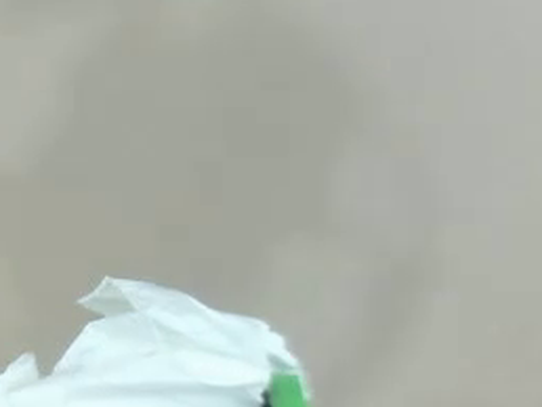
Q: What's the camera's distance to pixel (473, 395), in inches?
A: It's roughly 13.4 in from the lens.
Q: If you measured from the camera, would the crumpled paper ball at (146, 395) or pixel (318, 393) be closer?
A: The crumpled paper ball at (146, 395) is closer to the camera.
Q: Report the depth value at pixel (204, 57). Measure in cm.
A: About 28.3 cm from the camera.
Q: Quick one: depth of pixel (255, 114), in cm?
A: That's 29.2 cm.
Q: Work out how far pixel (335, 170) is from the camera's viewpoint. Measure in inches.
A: Looks like 11.9 in.
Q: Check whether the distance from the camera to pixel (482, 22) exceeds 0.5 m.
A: no
